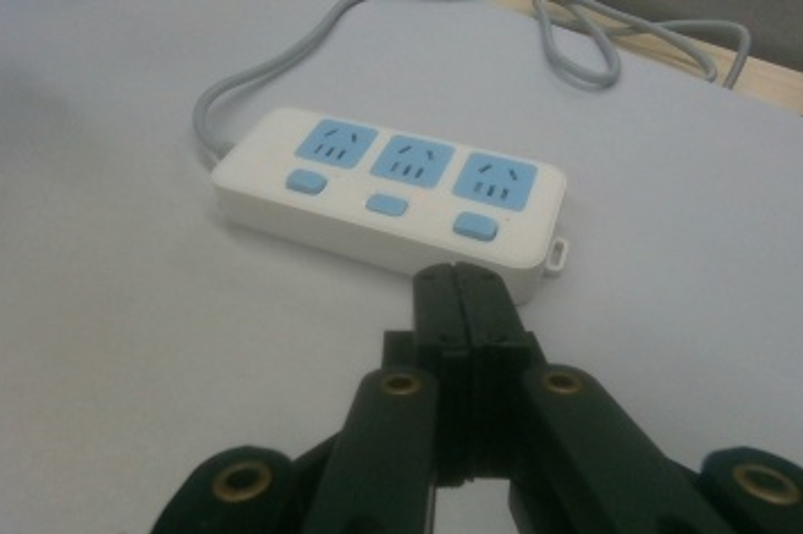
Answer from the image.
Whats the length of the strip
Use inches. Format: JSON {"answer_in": 6.9}
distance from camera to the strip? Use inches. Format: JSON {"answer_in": 9.1}
